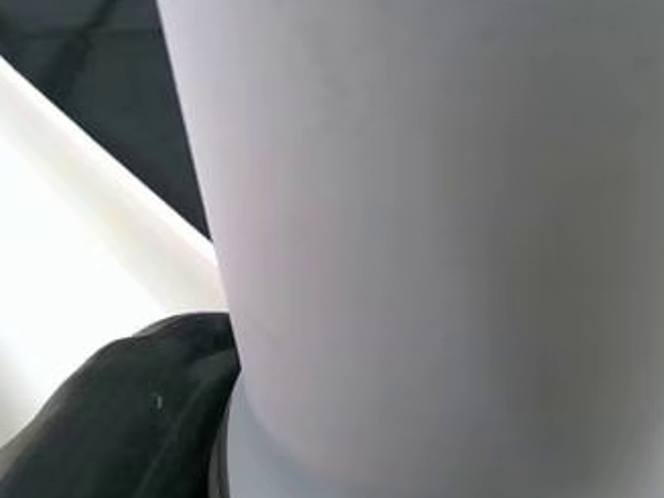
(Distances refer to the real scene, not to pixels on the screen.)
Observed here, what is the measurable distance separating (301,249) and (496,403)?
17 mm

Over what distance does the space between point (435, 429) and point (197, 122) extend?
0.088 ft

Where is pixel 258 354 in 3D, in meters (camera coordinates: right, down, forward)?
(-0.005, 0.008, 0.062)

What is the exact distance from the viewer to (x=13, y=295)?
0.239 meters

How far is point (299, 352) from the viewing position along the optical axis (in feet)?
0.192

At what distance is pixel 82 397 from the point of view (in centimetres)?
7.3

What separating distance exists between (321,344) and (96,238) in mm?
203

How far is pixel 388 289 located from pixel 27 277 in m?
0.209

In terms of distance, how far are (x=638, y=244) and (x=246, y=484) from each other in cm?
3.8

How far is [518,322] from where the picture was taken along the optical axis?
0.176 feet

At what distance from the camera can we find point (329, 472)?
6.2 cm

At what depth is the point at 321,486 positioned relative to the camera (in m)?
0.063

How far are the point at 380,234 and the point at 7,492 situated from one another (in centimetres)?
3.5

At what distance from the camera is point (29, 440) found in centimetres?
7.0

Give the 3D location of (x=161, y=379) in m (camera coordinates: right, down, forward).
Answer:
(-0.015, 0.012, 0.076)

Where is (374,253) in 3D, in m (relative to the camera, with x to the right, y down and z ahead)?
(0.003, 0.000, 0.053)

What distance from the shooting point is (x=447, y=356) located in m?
0.055

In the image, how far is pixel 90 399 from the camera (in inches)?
2.85
